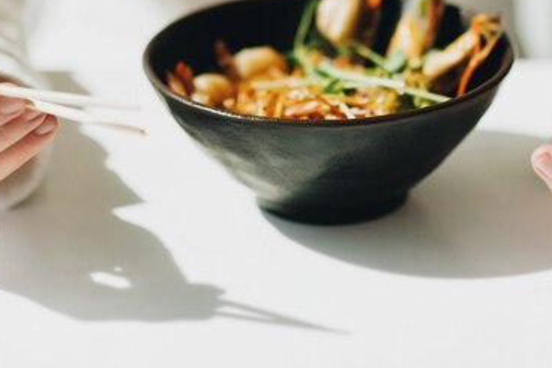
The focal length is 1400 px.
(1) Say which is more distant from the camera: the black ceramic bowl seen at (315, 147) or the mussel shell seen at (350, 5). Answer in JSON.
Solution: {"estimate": "mussel shell"}
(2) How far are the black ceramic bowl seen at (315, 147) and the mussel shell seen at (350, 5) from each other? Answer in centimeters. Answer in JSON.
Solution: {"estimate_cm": 14.9}
